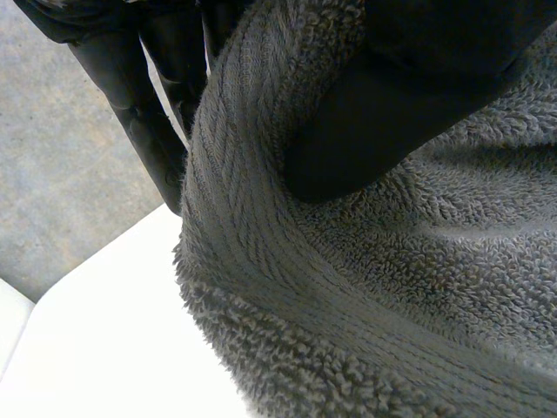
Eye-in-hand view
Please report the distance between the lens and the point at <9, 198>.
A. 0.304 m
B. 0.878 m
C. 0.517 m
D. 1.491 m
C

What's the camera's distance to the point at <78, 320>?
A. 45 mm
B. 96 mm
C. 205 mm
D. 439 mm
D

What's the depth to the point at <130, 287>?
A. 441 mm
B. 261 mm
A

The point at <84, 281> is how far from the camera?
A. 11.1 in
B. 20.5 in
B

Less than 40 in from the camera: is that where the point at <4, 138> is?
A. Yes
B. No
A

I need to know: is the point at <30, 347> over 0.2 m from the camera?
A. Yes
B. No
A

